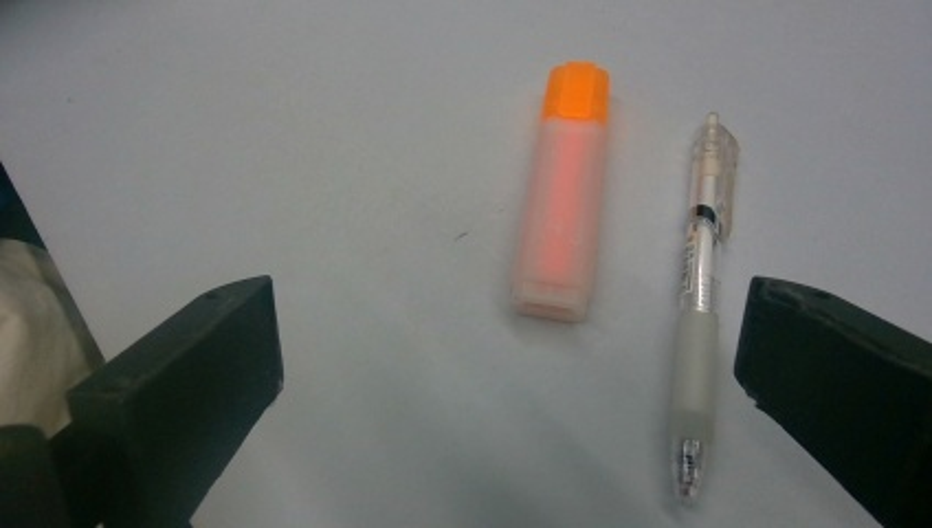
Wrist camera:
Measured across, the orange-capped highlighter at pixel <555, 267> comes to 0.024 metres.
The orange-capped highlighter at pixel <555, 267> lies at a distance from the pen at pixel <717, 146> of about 0.094 metres.
The distance from the camera to the pen at pixel <717, 146> is 0.188 metres.
